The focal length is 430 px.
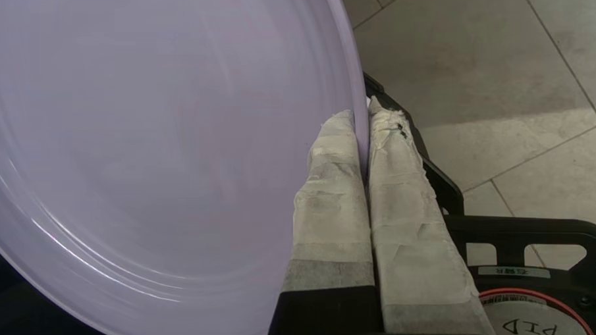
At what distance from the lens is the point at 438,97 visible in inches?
26.48

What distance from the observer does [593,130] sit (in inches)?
23.67

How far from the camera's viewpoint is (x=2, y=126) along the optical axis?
20.0 cm

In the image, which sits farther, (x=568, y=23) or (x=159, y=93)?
(x=568, y=23)

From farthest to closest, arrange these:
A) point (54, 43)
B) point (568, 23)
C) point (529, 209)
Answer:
1. point (529, 209)
2. point (568, 23)
3. point (54, 43)

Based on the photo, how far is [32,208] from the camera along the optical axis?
0.210m

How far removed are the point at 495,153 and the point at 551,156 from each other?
82 mm

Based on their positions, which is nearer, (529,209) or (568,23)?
(568,23)

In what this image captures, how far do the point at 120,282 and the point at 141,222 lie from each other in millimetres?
31

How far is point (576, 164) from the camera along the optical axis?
0.623 meters

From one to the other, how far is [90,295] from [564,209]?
2.244 feet

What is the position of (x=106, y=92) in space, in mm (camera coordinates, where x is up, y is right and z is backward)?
(32, -81, -183)

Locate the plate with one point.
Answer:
(120, 123)

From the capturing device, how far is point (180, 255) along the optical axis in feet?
0.660

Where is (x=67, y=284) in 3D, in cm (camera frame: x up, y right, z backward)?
(-5.4, -10.6, -20.7)

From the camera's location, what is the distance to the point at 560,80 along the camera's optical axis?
1.964 feet

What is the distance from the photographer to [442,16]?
0.636 m

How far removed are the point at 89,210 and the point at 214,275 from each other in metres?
0.068
